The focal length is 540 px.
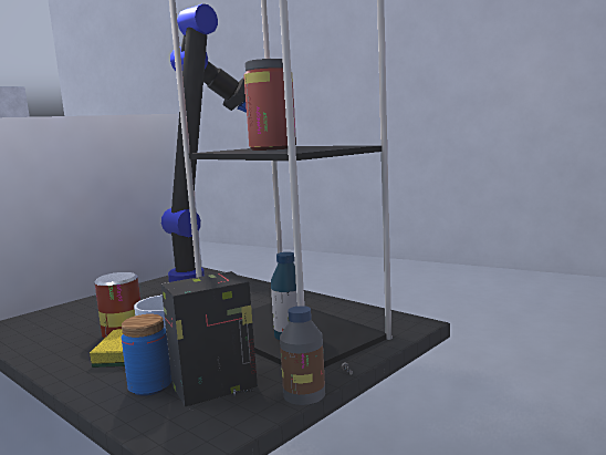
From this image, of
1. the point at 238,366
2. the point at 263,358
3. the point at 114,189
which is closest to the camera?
the point at 238,366

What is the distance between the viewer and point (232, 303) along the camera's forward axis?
0.729 meters

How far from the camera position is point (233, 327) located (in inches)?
28.91

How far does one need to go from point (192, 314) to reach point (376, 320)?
1.333 ft

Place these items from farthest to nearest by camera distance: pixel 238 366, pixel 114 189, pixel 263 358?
pixel 114 189, pixel 263 358, pixel 238 366

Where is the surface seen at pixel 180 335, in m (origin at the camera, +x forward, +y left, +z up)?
(0.702, 0.159, -0.141)

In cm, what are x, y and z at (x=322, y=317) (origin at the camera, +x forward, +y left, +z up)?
(100.0, -3.6, -16.7)

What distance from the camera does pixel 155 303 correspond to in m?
0.916

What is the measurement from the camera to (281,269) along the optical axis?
886mm

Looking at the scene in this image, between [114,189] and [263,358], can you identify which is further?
[114,189]

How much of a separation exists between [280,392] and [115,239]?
72.1cm

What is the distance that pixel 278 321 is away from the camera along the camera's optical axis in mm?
897

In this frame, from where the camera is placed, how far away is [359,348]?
86.1 cm

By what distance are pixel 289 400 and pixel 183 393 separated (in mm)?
142

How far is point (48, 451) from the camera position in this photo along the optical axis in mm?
1220

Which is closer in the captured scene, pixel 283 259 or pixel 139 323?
pixel 139 323

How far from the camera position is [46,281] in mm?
1189

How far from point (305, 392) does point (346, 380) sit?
0.088 meters

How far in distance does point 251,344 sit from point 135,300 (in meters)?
0.321

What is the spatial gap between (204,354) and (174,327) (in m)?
0.055

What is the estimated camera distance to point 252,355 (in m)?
0.753

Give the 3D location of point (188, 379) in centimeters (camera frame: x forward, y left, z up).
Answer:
(71.5, 15.2, -20.2)

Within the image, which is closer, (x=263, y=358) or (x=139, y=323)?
(x=139, y=323)
